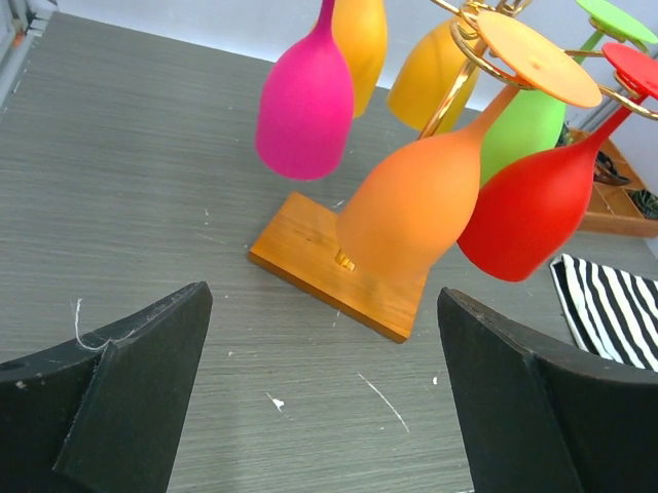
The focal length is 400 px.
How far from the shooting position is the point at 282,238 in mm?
492

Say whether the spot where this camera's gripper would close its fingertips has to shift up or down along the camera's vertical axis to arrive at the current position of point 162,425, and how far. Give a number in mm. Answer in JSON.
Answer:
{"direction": "down", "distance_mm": 31}

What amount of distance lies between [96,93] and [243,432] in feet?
1.606

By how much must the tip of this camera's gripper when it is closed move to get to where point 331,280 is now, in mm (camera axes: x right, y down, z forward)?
(5, 22, 331)

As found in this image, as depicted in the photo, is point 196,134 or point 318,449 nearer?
point 318,449

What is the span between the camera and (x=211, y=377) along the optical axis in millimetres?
394

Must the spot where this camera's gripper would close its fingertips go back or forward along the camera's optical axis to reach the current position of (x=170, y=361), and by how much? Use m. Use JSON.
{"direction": "back", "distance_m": 0.037}

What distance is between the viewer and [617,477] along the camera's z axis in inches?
2.46

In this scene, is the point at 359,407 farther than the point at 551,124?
Yes

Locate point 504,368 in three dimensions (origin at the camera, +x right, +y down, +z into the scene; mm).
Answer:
(41, 28, 94)

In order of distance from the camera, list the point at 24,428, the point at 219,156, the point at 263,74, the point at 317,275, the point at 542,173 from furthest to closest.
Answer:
1. the point at 263,74
2. the point at 219,156
3. the point at 317,275
4. the point at 542,173
5. the point at 24,428

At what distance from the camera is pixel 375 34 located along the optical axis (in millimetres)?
348

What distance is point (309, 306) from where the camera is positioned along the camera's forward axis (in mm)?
475

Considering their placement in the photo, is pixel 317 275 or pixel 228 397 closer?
pixel 228 397

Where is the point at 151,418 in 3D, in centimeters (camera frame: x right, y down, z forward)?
(-4.5, 4.3, 10.2)

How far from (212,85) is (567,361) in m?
0.672

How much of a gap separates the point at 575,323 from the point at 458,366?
1.879 ft

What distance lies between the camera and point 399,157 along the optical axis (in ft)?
0.860

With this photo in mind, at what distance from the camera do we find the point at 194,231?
1.579 ft

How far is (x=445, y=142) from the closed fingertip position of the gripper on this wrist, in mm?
145

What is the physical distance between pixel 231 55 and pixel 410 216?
59.6 cm

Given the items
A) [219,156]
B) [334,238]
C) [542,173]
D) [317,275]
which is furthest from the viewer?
[219,156]

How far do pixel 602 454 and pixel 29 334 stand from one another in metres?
0.438

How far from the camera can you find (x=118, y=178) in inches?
19.18

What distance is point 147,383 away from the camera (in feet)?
0.325

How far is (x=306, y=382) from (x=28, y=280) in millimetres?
294

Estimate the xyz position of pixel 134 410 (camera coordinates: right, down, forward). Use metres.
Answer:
(-0.045, 0.037, 0.092)
